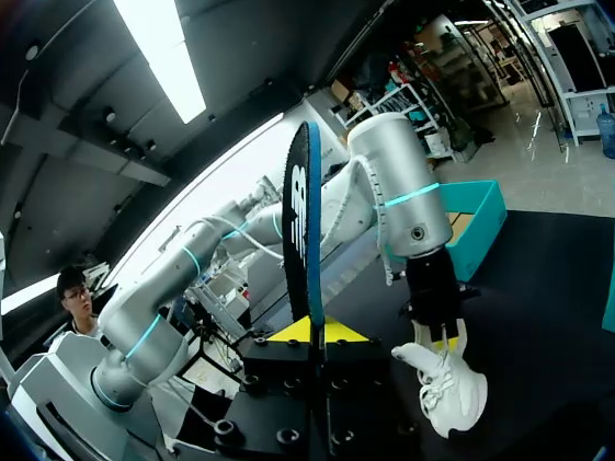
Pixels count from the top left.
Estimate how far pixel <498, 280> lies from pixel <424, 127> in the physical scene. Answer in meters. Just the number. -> 3.342
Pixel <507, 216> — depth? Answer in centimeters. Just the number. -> 54.0
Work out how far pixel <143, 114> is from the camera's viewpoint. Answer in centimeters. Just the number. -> 230.2
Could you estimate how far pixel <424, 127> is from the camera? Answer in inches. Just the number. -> 116.9
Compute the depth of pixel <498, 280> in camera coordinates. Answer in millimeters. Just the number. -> 425
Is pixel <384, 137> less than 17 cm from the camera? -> no
